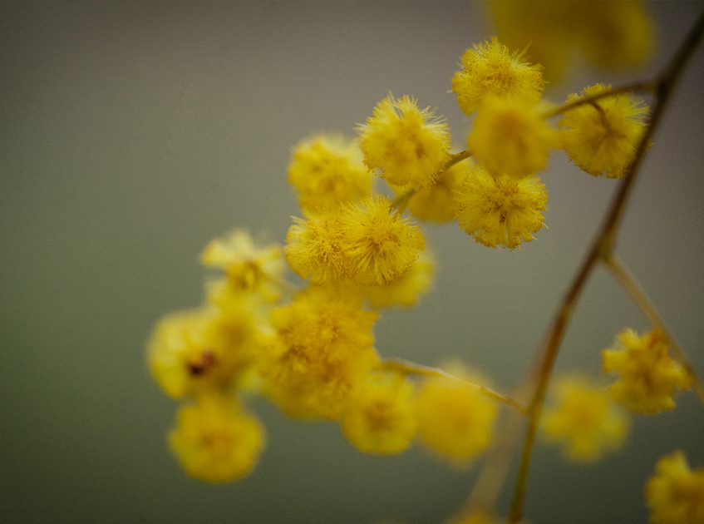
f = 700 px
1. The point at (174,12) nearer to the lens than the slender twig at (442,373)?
no
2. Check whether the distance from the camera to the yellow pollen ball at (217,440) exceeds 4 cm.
yes
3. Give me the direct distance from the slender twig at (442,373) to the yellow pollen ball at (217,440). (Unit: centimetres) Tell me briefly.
About 2.1 cm.
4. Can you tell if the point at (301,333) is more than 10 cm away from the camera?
no
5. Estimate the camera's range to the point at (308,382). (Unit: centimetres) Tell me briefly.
5.3 cm from the camera.
